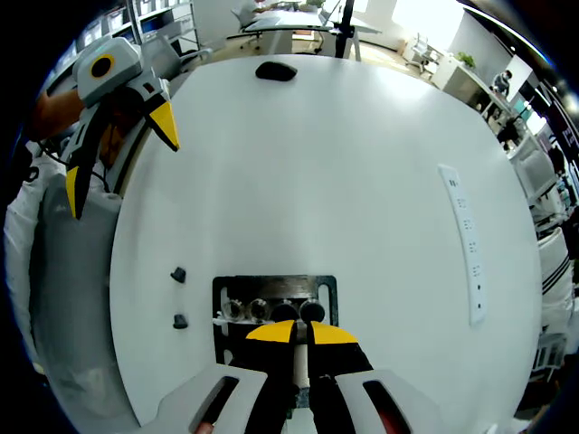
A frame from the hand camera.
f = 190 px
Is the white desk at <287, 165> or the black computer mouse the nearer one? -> the white desk
